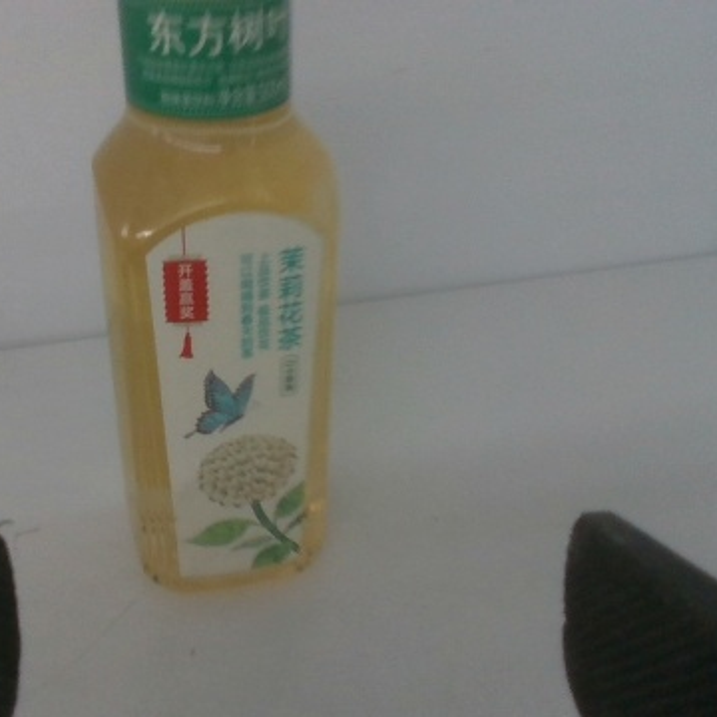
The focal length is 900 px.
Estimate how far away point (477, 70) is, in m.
0.386
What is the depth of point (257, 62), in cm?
20.1
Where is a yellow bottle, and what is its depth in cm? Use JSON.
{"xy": [214, 178], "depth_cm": 20.6}
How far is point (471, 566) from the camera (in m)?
0.289
